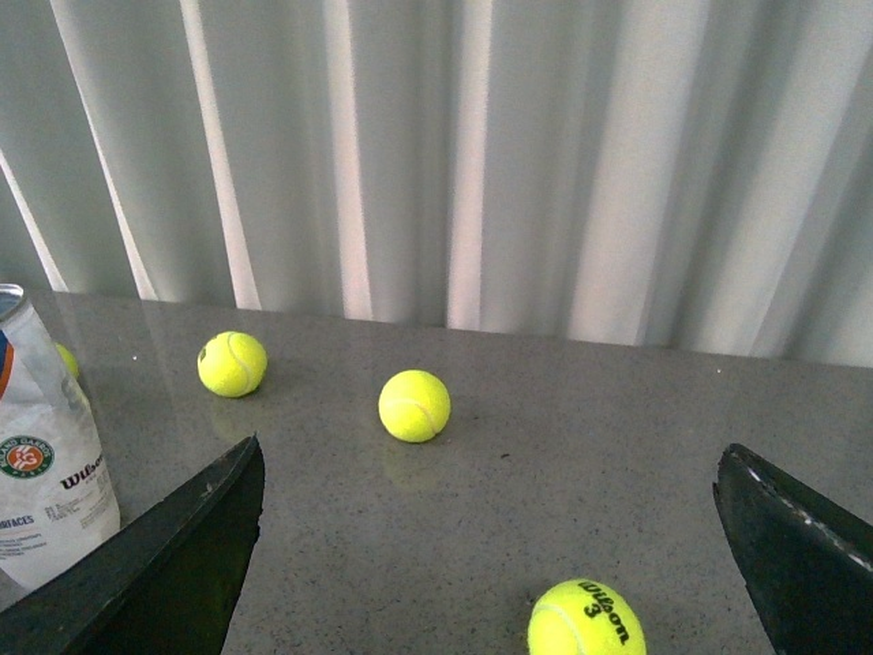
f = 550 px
Prompt: Looking at the gripper, is the ball off to its left or its right?
a: left
b: right
Response: b

Prompt: Using the camera on my hand, how far up or down is the tennis can from where I point?
a: 151 millimetres down
b: 151 millimetres up
Response: a

Prompt: Report the ball's offset above or below the gripper's aim line in the gripper frame.
a: 214 millimetres up
b: 214 millimetres down
Response: b

Prompt: Sideways, where's the tennis can compared to the fingertips?
a: 237 millimetres to the right
b: 237 millimetres to the left
Response: b

Prompt: What advance is still needed to bring the fingertips level with the tennis can?
a: 221 millimetres
b: 107 millimetres
c: 154 millimetres
Response: c

Prompt: From the fingertips, how far forward (along the gripper axis) is the ball?
a: 101 millimetres
b: 316 millimetres
c: 147 millimetres
d: 216 millimetres
Response: a

